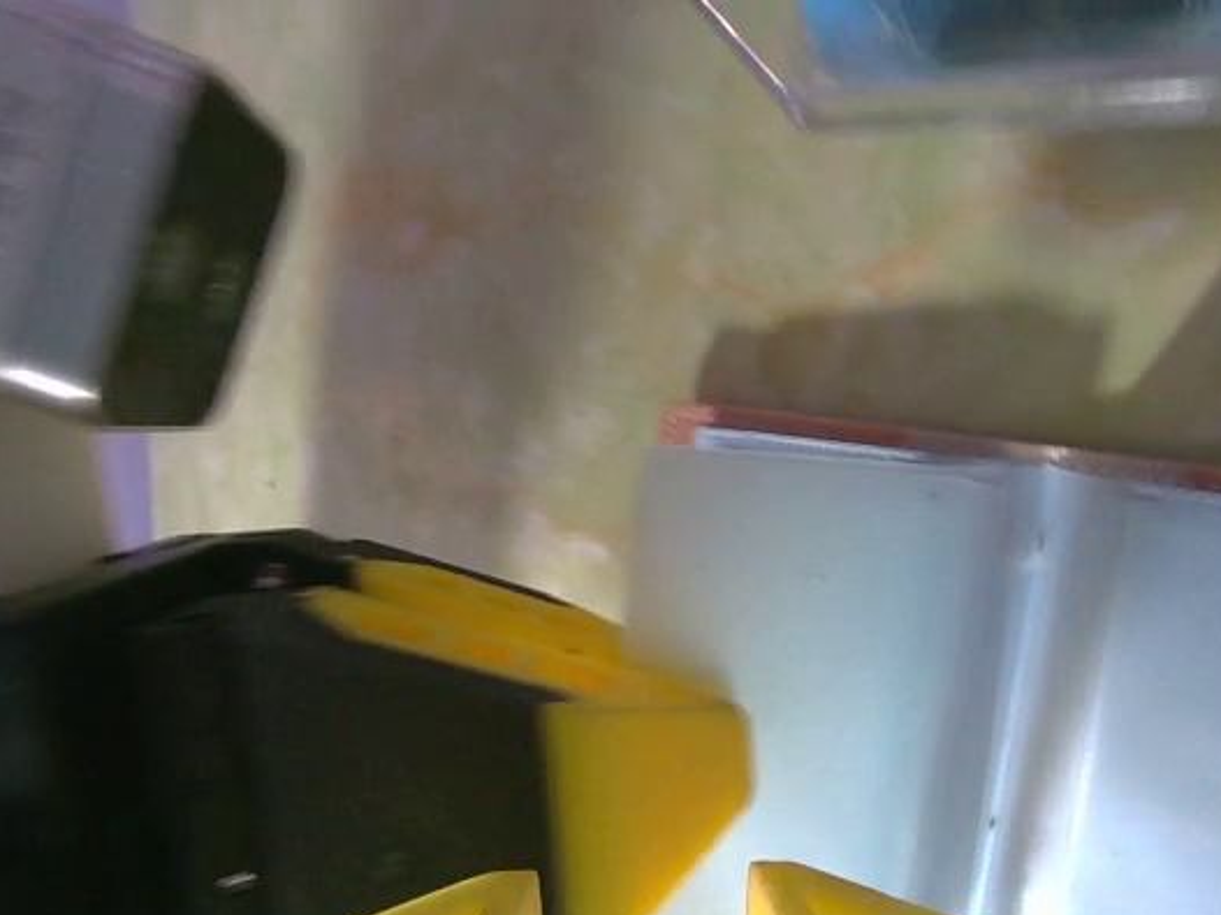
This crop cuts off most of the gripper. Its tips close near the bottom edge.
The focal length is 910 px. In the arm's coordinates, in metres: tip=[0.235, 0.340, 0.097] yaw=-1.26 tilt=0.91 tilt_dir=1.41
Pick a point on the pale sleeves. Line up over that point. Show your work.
Pale sleeves: at (853, 649)
Spot straight below the gripper: (991, 763)
Gap right in the image ~ -0.011 m
Gap up in the image ~ 0.019 m
Image right, in the arm's axes = (cos(yaw), sin(yaw)) = (cos(-1.26), sin(-1.26)) = (0.306, -0.952)
Image up, in the arm's axes = (-sin(yaw), cos(yaw)) = (0.952, 0.306)
Move = gap right * image right + gap up * image up = -0.011 * (0.306, -0.952) + 0.019 * (0.952, 0.306) = (0.015, 0.016) m
Target = tip + move = (0.235, 0.340) + (0.015, 0.016) = (0.250, 0.356) m
Distance to move = sqrt(0.015**2 + 0.016**2) = 0.022 m
Lined up before the move (within 0.02 m)? 0.022 >= 0.02, so no
